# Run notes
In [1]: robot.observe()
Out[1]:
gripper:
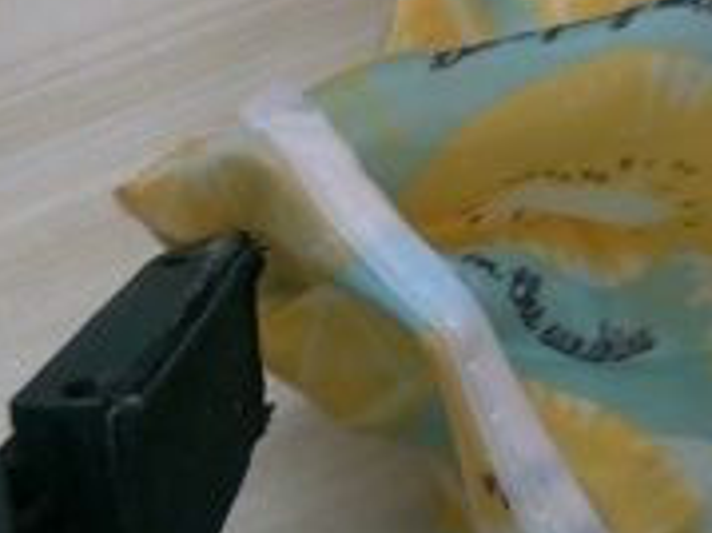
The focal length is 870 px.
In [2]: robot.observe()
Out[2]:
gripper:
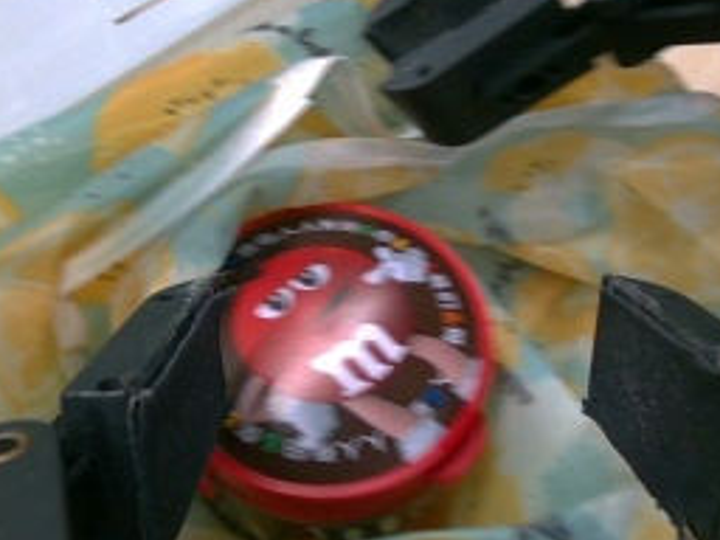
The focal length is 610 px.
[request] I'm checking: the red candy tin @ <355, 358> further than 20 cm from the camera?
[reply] No
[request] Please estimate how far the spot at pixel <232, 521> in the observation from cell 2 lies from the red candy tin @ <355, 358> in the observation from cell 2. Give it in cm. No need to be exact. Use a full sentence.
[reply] The spot at pixel <232, 521> in the observation from cell 2 and the red candy tin @ <355, 358> in the observation from cell 2 sit about 4 cm from each other.
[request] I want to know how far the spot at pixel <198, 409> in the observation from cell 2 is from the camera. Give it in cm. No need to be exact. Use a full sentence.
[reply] In camera coordinates, the spot at pixel <198, 409> in the observation from cell 2 has a depth of 8 cm.
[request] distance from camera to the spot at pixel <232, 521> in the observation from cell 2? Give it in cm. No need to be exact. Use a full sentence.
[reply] Measured from the camera, the spot at pixel <232, 521> in the observation from cell 2 is 11 cm away.
